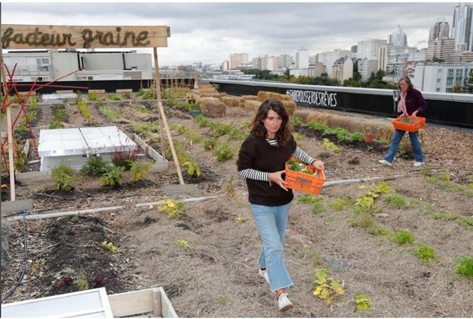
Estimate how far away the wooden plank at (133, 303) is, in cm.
364.8
